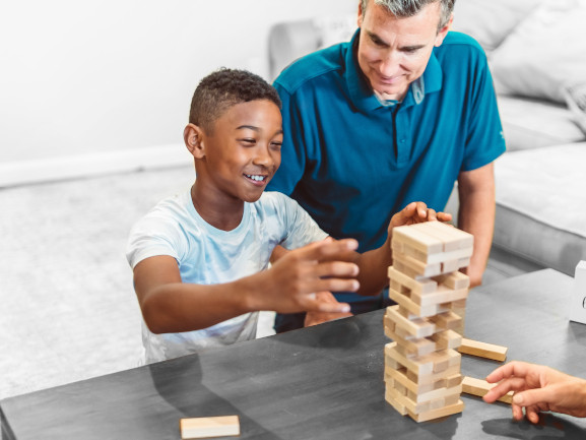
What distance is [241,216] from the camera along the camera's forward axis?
142 cm

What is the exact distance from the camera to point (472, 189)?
1729mm

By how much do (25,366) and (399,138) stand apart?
129cm

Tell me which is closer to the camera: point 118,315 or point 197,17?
point 118,315

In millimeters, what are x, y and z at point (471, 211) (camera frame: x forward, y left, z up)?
(1737, -411, 19)

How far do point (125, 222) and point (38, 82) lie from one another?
2.93 ft

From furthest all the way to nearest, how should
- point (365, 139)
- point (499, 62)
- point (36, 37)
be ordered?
point (36, 37) > point (499, 62) > point (365, 139)

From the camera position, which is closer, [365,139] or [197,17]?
[365,139]

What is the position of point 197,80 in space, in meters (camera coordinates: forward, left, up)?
(3.94, 0.49, 0.72)

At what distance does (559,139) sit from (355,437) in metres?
1.92

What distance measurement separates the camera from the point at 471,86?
1.63 meters

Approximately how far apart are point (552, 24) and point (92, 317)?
2.05 meters

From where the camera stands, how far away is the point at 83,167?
3.79 meters

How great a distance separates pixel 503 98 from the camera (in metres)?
3.02

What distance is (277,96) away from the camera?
56.0 inches

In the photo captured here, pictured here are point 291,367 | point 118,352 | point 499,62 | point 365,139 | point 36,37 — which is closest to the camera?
point 291,367

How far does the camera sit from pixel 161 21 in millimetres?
3766

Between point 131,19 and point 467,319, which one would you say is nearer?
point 467,319

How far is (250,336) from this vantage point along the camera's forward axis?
1.45m

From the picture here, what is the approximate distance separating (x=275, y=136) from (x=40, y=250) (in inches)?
73.2

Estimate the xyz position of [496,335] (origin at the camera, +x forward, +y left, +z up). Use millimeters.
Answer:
(1236, -333, -190)

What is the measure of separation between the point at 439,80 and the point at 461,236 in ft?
2.43

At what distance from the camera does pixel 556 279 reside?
57.2 inches
